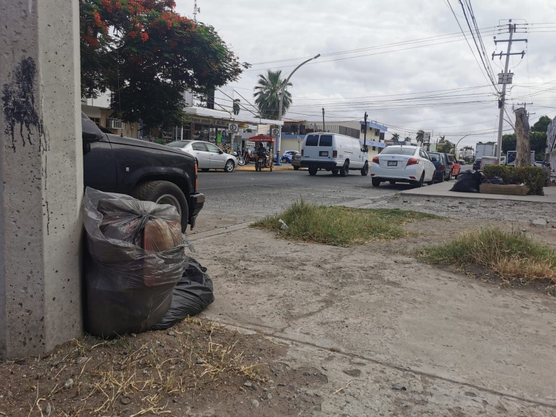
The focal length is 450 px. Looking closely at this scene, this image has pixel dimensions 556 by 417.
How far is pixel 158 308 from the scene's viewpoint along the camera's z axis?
2.74m

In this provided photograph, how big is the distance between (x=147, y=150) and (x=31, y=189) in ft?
8.50

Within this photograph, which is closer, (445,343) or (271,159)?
(445,343)

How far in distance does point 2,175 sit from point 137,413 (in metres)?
1.36

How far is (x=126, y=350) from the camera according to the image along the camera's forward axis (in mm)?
2527

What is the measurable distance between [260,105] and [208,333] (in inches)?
2286

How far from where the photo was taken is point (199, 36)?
53.4ft

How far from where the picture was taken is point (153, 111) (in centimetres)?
1759

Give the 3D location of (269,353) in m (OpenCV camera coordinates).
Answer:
(-0.05, 0.87, 2.68)

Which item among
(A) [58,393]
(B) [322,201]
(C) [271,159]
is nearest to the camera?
(A) [58,393]

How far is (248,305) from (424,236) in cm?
381

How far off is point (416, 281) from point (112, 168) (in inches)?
124

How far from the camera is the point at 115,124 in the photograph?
28.7m

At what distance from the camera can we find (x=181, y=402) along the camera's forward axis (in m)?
2.15

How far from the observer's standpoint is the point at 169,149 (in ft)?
17.2

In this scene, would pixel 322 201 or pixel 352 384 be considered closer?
pixel 352 384

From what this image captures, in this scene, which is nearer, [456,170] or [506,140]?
[456,170]

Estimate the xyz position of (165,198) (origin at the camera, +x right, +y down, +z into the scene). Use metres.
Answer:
(-1.28, -0.11, 5.05)

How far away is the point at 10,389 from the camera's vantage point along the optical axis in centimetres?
214

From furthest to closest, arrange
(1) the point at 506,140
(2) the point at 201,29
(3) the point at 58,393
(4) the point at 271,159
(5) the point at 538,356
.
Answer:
(1) the point at 506,140, (4) the point at 271,159, (2) the point at 201,29, (5) the point at 538,356, (3) the point at 58,393

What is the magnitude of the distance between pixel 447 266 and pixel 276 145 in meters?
35.7

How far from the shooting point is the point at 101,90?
56.7 ft

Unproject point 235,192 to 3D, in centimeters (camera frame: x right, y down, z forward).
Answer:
(-120, -46, 1251)
